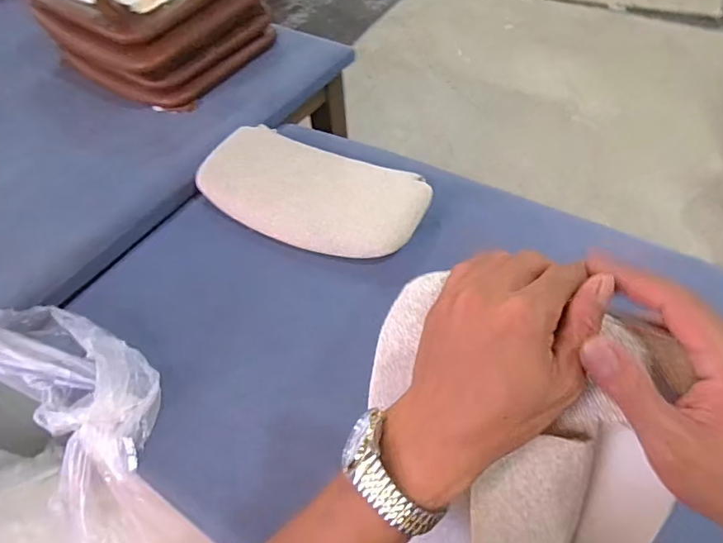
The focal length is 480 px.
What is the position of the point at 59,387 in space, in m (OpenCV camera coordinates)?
(-0.462, 0.176, 0.758)

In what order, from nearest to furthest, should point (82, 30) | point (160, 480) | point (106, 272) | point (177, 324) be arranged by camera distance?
point (160, 480), point (177, 324), point (106, 272), point (82, 30)

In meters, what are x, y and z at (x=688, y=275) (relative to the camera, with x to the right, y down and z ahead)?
(0.529, 0.006, 0.758)

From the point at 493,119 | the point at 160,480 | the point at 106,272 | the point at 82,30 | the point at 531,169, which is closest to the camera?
the point at 160,480

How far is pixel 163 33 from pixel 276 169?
0.421 meters

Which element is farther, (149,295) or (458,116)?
(458,116)

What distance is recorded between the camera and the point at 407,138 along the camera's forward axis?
213.4 centimetres

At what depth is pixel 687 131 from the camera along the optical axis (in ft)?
6.634

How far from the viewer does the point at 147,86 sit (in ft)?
3.470

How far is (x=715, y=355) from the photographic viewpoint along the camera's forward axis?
22.2 cm

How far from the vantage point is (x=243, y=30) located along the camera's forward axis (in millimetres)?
1178

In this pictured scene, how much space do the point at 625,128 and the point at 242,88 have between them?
1764 millimetres

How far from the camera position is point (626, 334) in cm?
25.8

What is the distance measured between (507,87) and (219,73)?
177.1 centimetres

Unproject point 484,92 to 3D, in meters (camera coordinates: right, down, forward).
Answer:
(0.651, -0.945, 2.465)

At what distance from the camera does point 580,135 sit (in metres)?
2.172

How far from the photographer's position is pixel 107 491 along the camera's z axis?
0.749 meters

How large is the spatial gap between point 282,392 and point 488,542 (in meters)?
0.450

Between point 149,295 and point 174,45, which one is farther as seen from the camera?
point 174,45

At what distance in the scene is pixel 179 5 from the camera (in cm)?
103.1

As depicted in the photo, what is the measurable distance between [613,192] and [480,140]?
2.125ft

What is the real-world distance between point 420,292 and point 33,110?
4.022ft

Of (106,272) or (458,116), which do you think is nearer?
(106,272)
